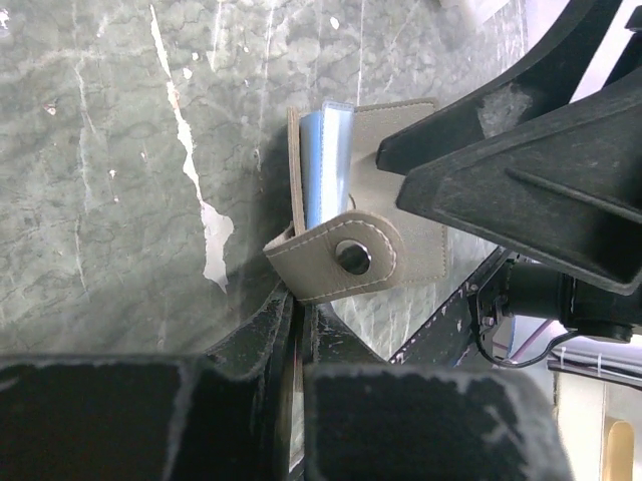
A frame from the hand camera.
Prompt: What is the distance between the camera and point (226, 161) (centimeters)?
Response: 17.3 centimeters

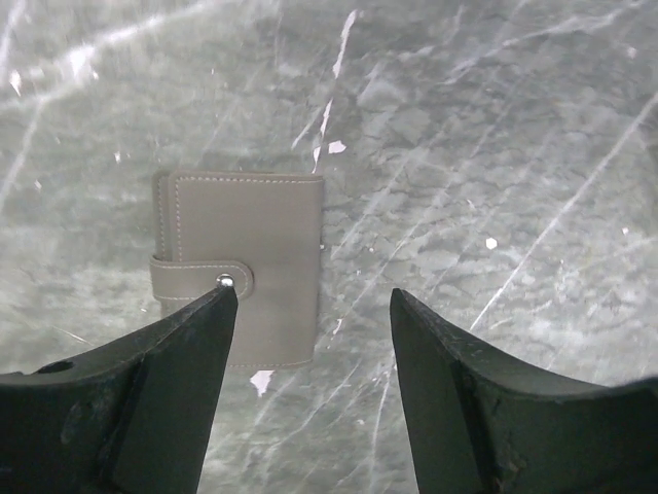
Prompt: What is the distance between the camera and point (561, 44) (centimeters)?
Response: 21.6 centimeters

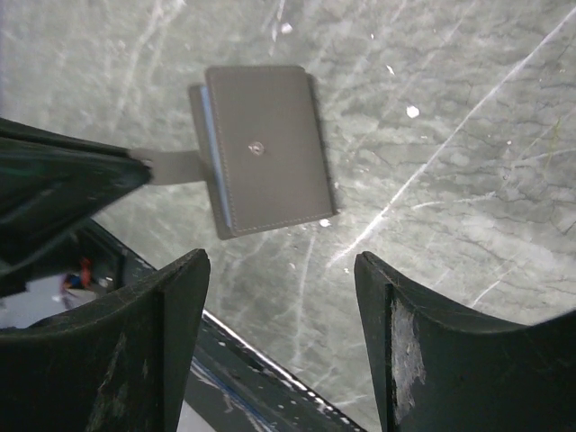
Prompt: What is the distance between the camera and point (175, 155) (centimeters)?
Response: 20.7 centimeters

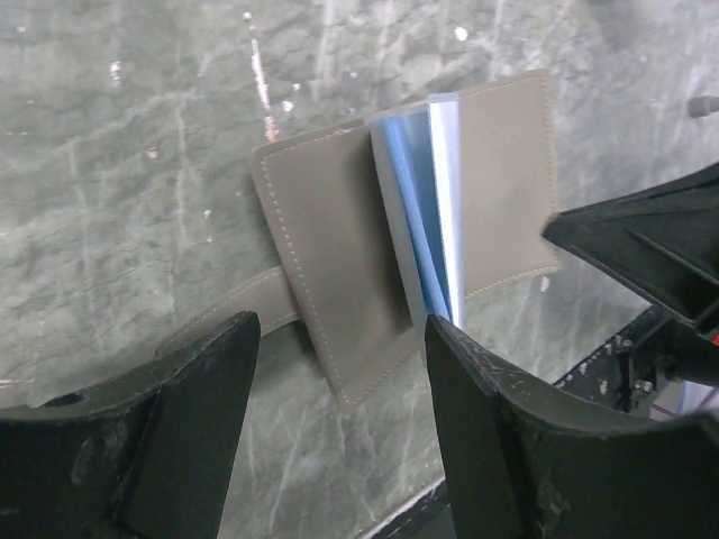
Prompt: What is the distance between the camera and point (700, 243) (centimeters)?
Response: 20.0 centimeters

